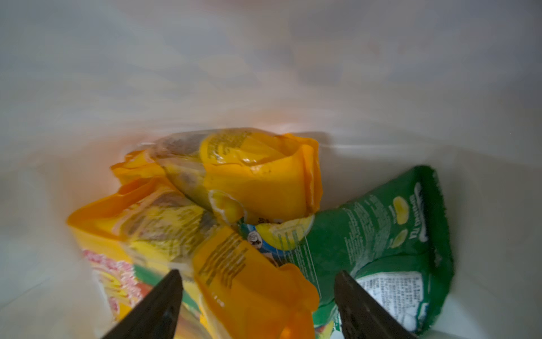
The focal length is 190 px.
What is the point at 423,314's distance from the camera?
15.2 cm

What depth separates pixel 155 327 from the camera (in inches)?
2.81

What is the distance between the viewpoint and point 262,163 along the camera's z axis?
13.7 centimetres

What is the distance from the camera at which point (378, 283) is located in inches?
6.00

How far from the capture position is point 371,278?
15.4 cm

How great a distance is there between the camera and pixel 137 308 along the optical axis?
0.226 ft
